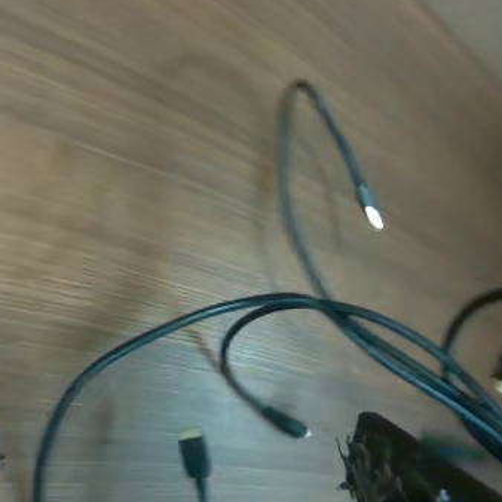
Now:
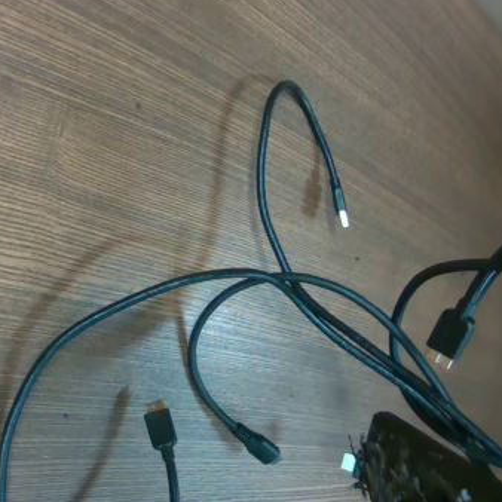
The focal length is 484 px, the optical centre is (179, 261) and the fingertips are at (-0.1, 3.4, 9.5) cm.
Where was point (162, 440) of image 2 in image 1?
[198, 469]
